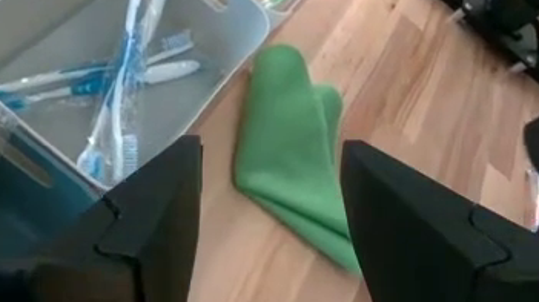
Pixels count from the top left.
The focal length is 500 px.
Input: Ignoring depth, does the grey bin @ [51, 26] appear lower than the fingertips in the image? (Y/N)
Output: N
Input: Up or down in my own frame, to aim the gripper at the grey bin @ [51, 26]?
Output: down
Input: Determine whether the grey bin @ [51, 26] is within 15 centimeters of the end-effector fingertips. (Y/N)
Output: N
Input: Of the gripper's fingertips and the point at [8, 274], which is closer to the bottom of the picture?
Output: the point at [8, 274]
